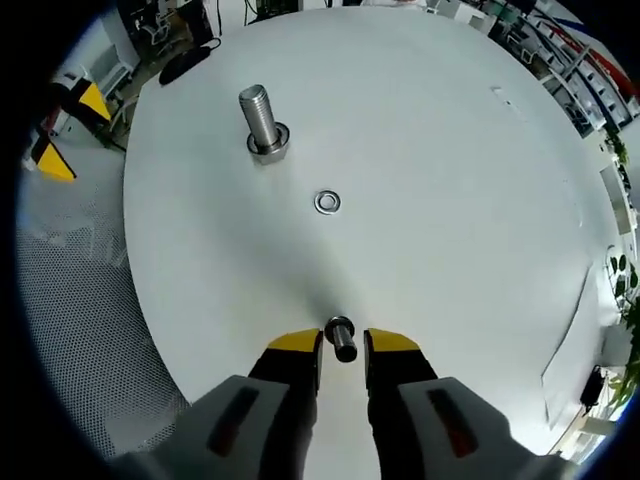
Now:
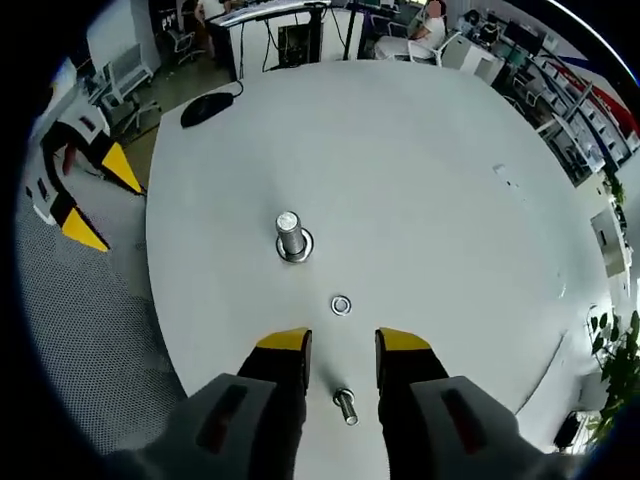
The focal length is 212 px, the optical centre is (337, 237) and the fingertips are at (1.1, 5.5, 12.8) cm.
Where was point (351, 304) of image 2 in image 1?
[340, 200]
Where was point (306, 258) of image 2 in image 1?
[282, 151]
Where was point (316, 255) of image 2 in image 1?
[295, 152]
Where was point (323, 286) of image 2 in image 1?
[305, 184]
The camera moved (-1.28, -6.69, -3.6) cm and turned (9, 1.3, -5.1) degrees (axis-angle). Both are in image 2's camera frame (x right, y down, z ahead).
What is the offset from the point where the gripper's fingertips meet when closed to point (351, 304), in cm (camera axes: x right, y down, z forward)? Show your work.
In image 1: (340, 200)
Lens distortion: small
With the camera's turn undone = (340, 200) rotated by (-9, -1.3, 5.1) degrees = (337, 234)
Parallax in y = 234 - 304 = -70 px
Pixels from centre = 234 - 237 = -3 px
Depth = (focal length × move down - pixels from centre × move ahead) / parallax = (212 × (-6.69) - (-3) × (-3.6)) / (-70) = (-1418.28 - 10.8) / (-70) = -1429.08 / (-70) = 20.4 cm
Right of the camera ≈ 1.5 cm
Down from the camera ≈ 6.6 cm
Offset = (right, down, depth) - fingertips = (1.5, 6.6, 20.4) - (1.1, 5.5, 12.8) = (0.4, 1.1, 7.6) cm
Between the fingers? no
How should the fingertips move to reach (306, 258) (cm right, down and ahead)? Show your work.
In image 1: (282, 151)
Lens distortion: too large to triangulate
Depth ≈ 20.4 cm
Right of the camera = (x - centre x) × depth / focal length = (306 - 337) × 20.4 / 212 = -3.0 cm
Down from the camera = (y - centre y) × depth / focal length = (258 - 237) × 20.4 / 212 = 2.0 cm
Offset = (right, down, depth) - fingertips = (-3.0, 2.0, 20.4) - (1.1, 5.5, 12.8) = (-4.1, -3.5, 7.6) cm
Between the fingers? no
